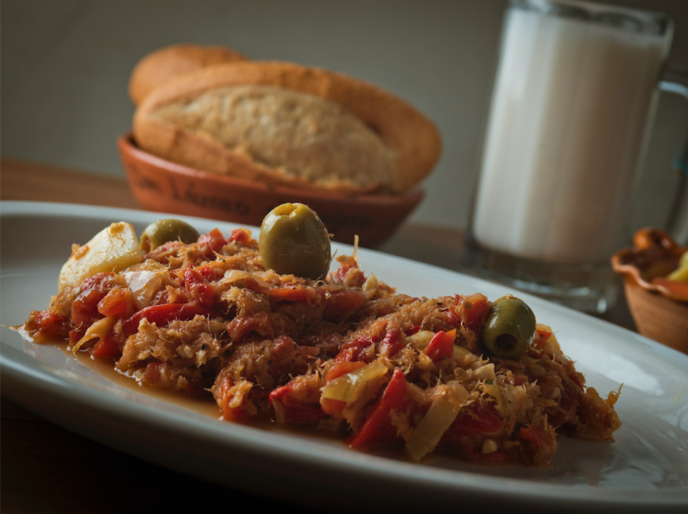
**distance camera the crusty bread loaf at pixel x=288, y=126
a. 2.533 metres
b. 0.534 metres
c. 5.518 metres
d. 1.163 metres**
b

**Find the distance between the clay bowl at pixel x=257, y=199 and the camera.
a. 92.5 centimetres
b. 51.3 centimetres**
b

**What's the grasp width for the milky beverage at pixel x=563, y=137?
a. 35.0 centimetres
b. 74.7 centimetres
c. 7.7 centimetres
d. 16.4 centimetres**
c

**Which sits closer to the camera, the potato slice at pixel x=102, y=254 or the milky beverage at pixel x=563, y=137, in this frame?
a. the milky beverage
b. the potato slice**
b

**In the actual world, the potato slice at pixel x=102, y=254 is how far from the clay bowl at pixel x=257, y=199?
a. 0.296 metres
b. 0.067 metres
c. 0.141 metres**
c

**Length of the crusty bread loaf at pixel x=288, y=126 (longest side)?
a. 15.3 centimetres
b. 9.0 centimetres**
a

